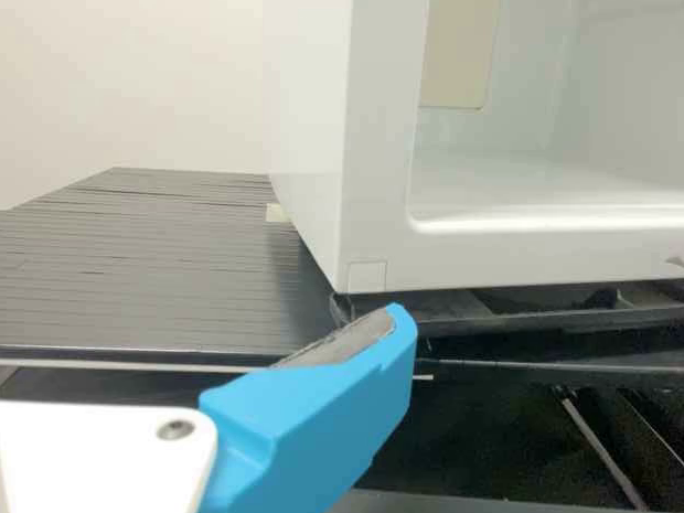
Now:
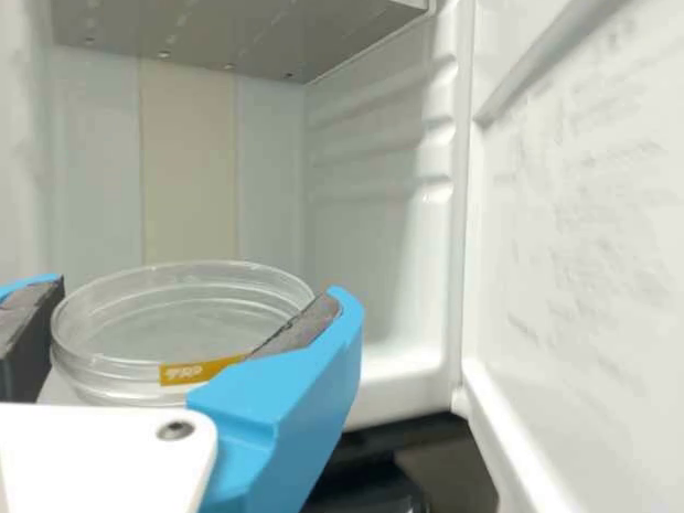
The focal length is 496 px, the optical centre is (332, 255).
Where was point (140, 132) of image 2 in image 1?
out of view
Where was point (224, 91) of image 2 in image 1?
out of view
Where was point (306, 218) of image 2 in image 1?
[579, 35]
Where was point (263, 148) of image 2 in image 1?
out of view
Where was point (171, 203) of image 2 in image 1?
[433, 9]
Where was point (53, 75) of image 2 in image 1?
out of view
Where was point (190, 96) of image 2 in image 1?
out of view
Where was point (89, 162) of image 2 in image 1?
out of view
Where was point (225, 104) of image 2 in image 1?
out of view
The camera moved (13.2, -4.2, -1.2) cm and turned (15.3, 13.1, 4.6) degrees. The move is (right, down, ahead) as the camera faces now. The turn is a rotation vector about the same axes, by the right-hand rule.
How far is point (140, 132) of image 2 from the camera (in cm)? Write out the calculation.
In image 1: out of view, so can't triangulate
Estimated depth ≈ 49.0 cm
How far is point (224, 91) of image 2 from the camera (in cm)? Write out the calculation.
In image 1: out of view, so can't triangulate
Estimated depth ≈ 51.2 cm
